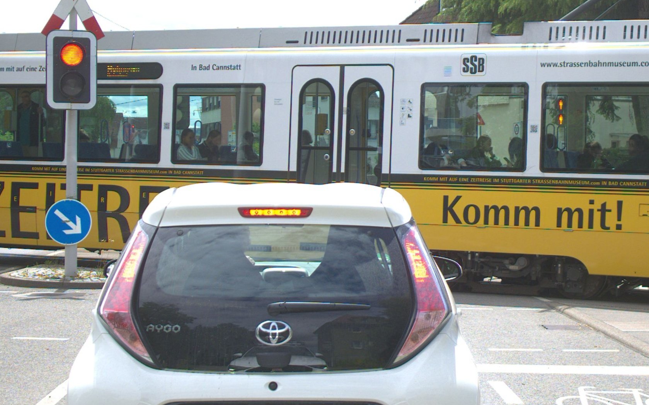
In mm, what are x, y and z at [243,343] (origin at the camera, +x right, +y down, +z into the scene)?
(-301, 522, 4932)

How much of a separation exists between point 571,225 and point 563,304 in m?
1.05

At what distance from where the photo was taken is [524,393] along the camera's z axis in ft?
30.9

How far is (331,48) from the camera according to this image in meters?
19.0

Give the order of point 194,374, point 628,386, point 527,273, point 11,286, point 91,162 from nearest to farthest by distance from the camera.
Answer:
point 194,374 < point 628,386 < point 11,286 < point 527,273 < point 91,162

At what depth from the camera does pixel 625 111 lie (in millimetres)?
17013

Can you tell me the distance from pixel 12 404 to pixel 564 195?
10149mm

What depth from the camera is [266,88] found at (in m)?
19.0

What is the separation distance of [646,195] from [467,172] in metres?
2.38

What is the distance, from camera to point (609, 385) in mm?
9824

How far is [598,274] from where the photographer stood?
1717cm

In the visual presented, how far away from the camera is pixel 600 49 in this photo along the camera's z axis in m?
17.1

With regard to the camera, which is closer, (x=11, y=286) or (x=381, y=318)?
(x=381, y=318)

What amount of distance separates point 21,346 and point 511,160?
813 cm

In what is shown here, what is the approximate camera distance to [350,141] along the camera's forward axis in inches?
831

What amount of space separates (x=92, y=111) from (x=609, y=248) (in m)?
6.88

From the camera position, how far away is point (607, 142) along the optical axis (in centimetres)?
1703

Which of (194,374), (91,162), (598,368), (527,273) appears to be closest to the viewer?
(194,374)

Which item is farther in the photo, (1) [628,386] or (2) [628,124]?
(2) [628,124]

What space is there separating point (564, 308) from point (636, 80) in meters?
3.13

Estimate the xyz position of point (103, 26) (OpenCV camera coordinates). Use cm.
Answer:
(-289, -229, 1730)

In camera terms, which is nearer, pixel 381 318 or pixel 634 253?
pixel 381 318

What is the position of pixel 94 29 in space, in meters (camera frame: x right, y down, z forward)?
(-2.94, -2.19, 16.91)
